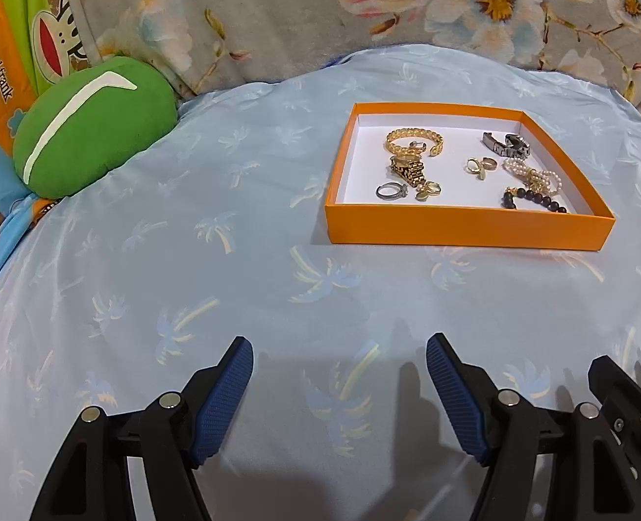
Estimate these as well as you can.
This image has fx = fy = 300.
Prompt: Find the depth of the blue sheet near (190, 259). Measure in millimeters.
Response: About 211 mm

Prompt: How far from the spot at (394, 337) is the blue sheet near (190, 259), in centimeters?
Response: About 15.5 cm

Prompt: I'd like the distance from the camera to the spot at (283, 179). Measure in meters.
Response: About 0.267 m

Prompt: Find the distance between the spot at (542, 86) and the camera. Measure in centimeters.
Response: About 31.5 cm

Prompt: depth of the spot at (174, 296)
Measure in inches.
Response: About 7.3 in

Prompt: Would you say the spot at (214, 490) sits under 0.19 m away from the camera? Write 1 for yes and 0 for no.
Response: 1

